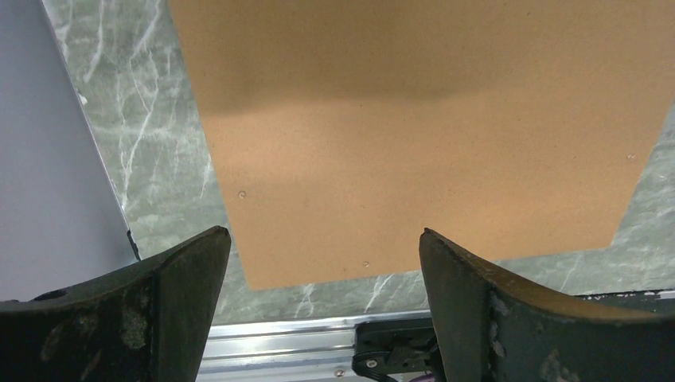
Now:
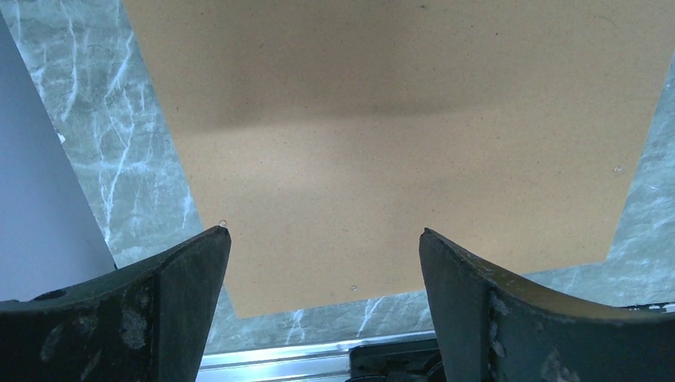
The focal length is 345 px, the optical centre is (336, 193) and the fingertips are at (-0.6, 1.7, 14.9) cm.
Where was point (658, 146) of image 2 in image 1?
[671, 136]
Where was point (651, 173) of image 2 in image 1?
[662, 161]
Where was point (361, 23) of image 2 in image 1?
out of view
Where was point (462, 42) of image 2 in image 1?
[493, 20]
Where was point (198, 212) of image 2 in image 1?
[217, 182]
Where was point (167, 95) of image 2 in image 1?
[194, 60]
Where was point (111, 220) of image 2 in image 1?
[129, 186]
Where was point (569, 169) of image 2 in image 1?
[584, 154]
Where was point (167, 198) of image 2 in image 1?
[187, 166]
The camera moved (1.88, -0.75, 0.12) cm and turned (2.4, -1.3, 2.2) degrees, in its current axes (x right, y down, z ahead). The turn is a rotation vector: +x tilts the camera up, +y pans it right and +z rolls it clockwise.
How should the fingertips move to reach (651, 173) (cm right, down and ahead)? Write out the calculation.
Same point in image 1: (662, 161)
Lens distortion: small
Corrected for the turn = (662, 161) rotated by (-2.4, 1.3, -2.2) degrees = (675, 162)
Disparity in x = 675 - 651 = 24 px
Pixels from centre = 675 - 336 = 339 px
Depth = (focal length * move right - pixels from centre * move ahead) / disparity = (345 * 1.88 - 339 * 0.12) / 24 = (648.6 - 40.68) / 24 = 607.92 / 24 = 25.3 cm
Right of the camera ≈ 23.4 cm
Down from the camera ≈ -1.5 cm
Offset = (right, down, depth) - fingertips = (23.4, -1.5, 25.3) - (-0.6, 1.7, 14.9) = (24.0, -3.2, 10.4) cm
If I closed now, would that point be between the fingertips? no
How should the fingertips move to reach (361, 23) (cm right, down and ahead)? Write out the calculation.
Same point in image 1: out of view, so can't triangulate
Estimated depth ≈ 18.6 cm
Right of the camera = (x - centre x) * depth / focal length = (361 - 336) * 18.6 / 345 = 1.3 cm
Down from the camera = (y - centre y) * depth / focal length = (23 - 193) * 18.6 / 345 = -9.2 cm
Offset = (right, down, depth) - fingertips = (1.3, -9.2, 18.6) - (-0.6, 1.7, 14.9) = (1.9, -10.9, 3.7) cm
If I closed now, would that point be between the fingertips? no
